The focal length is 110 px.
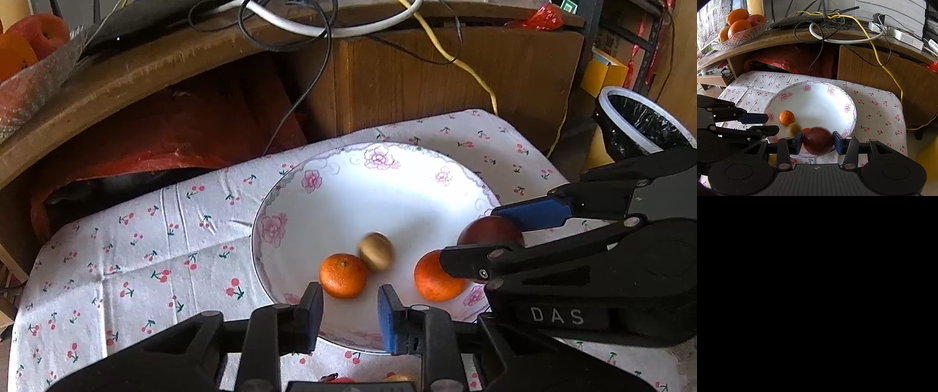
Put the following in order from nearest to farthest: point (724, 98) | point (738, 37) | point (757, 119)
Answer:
point (757, 119) → point (738, 37) → point (724, 98)

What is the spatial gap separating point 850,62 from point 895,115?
17.1 centimetres

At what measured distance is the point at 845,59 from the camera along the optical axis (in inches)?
10.13

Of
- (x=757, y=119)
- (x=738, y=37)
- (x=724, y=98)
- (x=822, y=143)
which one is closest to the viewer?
(x=822, y=143)

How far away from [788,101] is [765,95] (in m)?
0.089

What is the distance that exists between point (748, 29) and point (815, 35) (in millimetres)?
198

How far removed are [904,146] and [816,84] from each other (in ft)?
0.821

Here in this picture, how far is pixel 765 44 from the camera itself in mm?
243

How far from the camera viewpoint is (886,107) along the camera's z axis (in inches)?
9.29

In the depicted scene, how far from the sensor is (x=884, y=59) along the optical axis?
0.217 meters

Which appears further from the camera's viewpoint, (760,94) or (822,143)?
(760,94)

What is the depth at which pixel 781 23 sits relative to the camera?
30.5 cm

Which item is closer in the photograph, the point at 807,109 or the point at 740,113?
the point at 740,113

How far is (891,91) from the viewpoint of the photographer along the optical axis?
0.272 meters

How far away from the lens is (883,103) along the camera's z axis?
0.805 ft

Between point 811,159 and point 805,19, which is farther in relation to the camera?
point 805,19

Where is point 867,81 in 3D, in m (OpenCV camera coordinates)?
(0.138, -0.067, 0.283)

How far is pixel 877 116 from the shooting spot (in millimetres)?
227

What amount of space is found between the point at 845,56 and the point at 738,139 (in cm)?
27.2

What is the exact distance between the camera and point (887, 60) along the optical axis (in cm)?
19.7

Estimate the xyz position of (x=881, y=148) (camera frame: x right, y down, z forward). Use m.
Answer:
(0.049, 0.032, 0.071)

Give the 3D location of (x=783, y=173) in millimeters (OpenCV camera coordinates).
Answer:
(-17, 34, 47)

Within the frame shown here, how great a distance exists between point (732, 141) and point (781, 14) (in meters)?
0.605
